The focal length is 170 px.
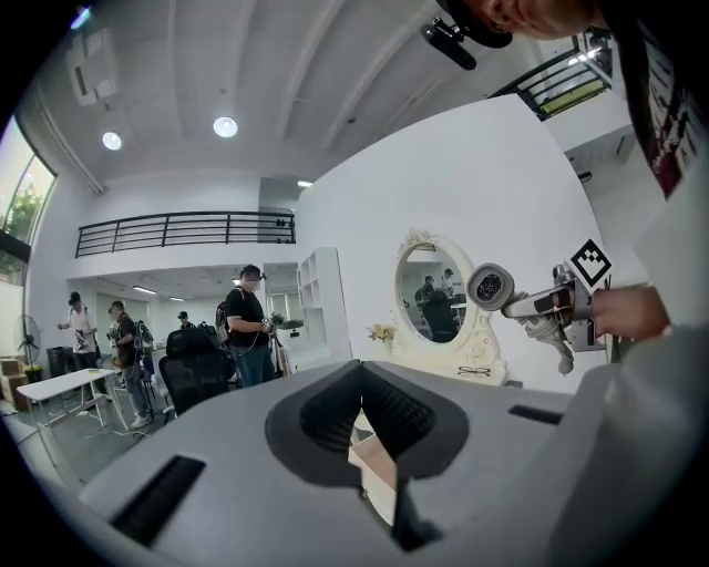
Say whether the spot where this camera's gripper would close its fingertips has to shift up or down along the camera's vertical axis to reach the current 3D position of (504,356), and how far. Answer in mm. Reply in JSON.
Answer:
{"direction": "down", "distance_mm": 279}

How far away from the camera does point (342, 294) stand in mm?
1785

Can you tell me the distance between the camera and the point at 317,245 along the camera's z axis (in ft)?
8.043

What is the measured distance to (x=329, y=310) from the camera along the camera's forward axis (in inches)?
66.07

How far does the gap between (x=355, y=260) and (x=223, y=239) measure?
334.8cm

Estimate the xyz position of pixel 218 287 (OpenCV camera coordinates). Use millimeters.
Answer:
(-4141, 211, 4221)

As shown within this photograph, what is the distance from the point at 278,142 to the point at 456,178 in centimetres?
546.5

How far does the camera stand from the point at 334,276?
1785 millimetres

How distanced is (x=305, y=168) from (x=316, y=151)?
0.837 m

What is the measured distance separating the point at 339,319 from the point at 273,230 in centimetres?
323.2

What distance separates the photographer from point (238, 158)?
3311mm

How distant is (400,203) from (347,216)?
0.729m

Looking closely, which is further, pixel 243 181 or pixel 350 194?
pixel 243 181

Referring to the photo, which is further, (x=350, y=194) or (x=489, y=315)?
(x=350, y=194)

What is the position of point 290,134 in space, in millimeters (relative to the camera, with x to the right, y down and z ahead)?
(-1900, -4282, 3774)

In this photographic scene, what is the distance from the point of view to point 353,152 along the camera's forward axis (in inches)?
189.36

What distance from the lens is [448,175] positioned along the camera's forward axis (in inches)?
28.93

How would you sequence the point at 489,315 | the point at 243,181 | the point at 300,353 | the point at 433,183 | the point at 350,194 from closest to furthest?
the point at 489,315, the point at 433,183, the point at 350,194, the point at 300,353, the point at 243,181

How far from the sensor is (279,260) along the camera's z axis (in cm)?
351.3

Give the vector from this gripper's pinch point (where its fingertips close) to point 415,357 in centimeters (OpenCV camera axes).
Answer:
(36.2, 42.0, 83.1)

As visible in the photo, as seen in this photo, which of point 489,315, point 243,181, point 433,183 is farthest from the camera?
point 243,181

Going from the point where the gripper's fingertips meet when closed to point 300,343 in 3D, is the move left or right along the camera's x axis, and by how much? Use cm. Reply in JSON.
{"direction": "left", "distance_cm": 80.3}

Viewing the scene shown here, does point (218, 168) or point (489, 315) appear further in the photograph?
point (218, 168)

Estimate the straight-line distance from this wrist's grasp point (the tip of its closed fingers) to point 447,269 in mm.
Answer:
815

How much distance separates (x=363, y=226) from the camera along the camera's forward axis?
140.3 cm

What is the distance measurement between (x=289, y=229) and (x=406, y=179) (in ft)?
11.811

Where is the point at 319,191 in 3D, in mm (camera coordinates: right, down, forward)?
(-549, -1363, 2331)
